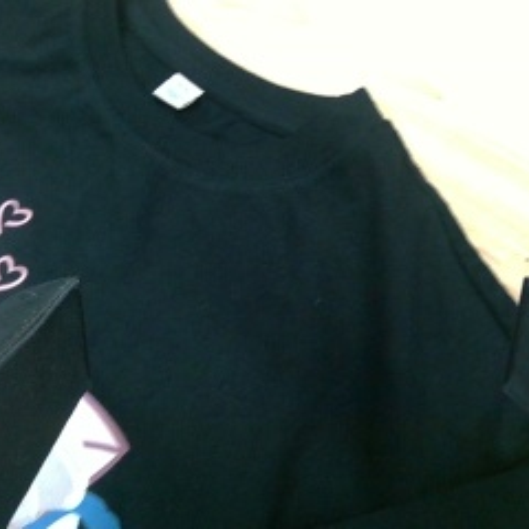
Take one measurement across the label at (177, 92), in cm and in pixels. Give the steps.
Physical span ≈ 1.6 cm
Endpoints: (165, 105), (190, 80)
Span in pixels = √((190 − 165)² + (105 − 80)²) = 35 px
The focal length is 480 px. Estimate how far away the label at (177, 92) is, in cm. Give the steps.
Depth = focal length × physical span / span in pixels = 480 × 1.6 / 35 = 21.9 cm
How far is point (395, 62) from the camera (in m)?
0.21
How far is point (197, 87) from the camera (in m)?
0.20
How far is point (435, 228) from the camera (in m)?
0.18
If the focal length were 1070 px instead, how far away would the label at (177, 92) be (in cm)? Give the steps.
Depth = focal length × physical span / span in pixels = 1070 × 1.6 / 35 = 48.9 cm
